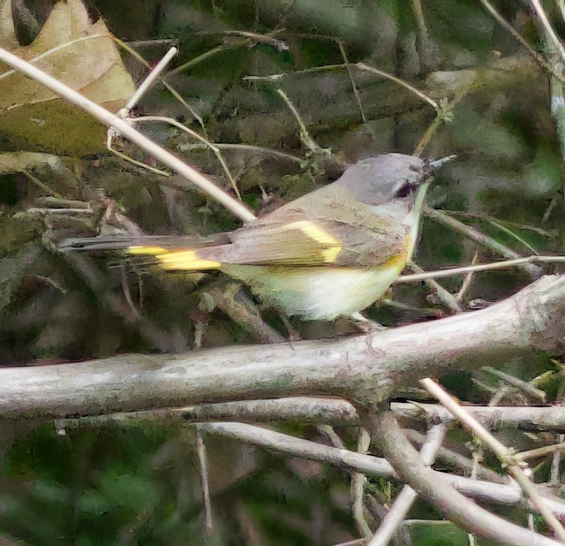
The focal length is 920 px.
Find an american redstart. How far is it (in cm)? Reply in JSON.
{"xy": [311, 241], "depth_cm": 28.4}
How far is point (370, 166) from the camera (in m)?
0.318
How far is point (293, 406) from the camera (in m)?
0.309
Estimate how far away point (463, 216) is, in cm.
37.2
